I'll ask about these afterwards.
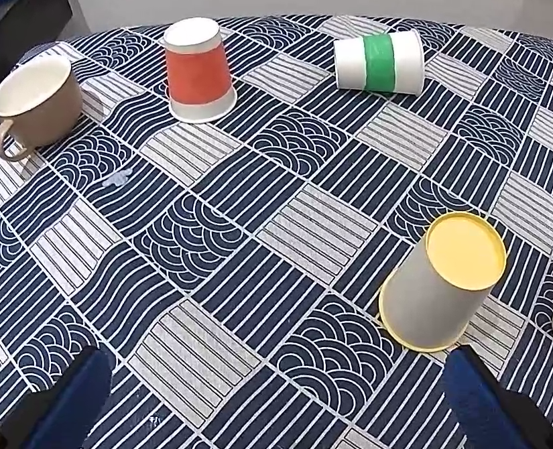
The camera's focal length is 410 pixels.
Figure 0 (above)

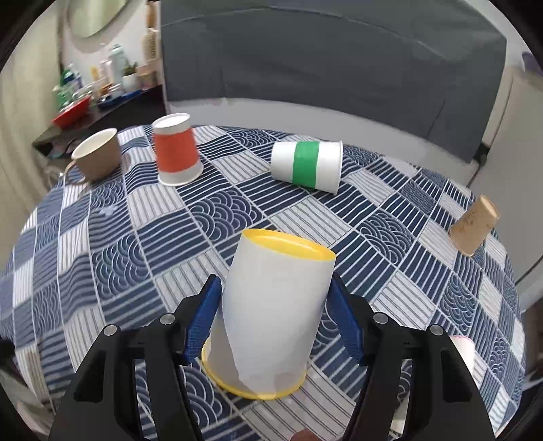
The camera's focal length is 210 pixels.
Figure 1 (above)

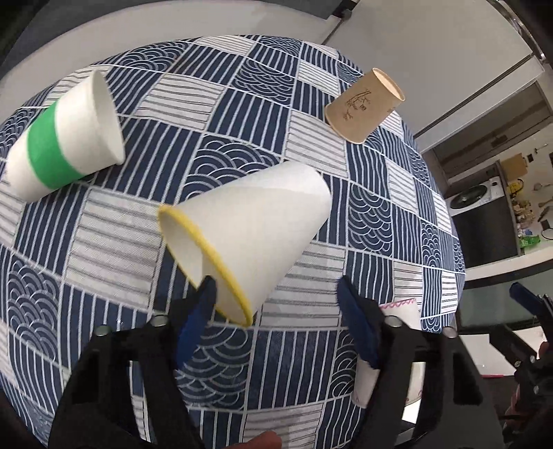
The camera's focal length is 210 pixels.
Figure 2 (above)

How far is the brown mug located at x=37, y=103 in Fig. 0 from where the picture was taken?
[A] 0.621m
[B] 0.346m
B

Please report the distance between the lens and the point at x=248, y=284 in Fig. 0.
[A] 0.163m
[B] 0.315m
B

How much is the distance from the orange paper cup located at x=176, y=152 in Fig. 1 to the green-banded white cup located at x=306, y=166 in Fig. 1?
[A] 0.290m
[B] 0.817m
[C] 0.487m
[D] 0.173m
D

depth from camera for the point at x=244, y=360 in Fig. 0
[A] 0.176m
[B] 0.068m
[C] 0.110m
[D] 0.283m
D

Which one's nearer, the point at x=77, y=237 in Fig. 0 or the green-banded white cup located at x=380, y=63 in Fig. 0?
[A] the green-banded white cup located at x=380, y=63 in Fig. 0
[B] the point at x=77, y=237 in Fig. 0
B

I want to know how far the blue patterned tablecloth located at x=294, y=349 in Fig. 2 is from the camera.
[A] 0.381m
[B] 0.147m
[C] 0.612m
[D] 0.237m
B

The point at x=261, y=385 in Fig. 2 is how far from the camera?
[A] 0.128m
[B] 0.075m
A

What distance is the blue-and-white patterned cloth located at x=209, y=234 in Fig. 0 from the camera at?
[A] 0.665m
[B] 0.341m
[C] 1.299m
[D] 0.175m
B

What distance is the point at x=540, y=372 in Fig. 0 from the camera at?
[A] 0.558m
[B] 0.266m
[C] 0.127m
B

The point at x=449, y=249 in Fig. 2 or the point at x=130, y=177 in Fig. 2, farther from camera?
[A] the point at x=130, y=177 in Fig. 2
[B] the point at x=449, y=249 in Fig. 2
B

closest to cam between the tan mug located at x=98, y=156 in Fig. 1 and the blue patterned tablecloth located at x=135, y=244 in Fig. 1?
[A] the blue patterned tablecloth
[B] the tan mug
A

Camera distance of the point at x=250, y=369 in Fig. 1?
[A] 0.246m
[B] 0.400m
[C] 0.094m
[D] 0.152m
C

